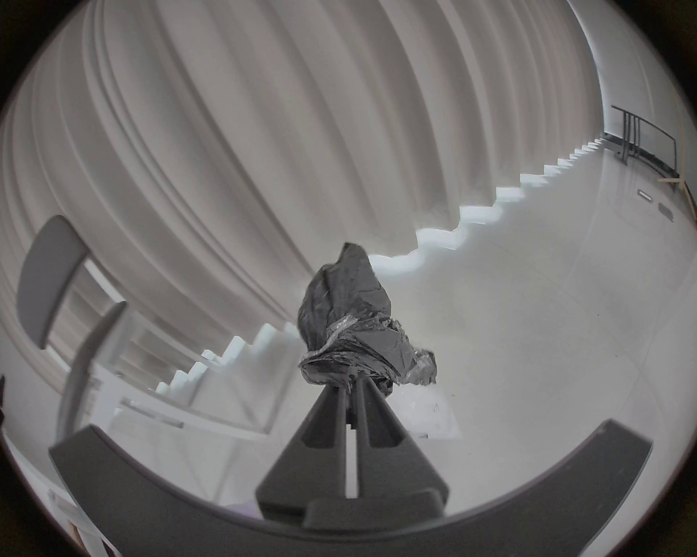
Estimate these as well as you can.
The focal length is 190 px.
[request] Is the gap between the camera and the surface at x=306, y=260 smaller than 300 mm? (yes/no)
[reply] no
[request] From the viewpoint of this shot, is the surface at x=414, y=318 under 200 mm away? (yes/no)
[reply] no
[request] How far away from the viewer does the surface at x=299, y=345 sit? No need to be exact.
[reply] Its depth is about 578 mm.
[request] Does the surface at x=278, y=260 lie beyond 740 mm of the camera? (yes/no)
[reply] no
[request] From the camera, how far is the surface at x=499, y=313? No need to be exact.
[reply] Close to 364 mm.
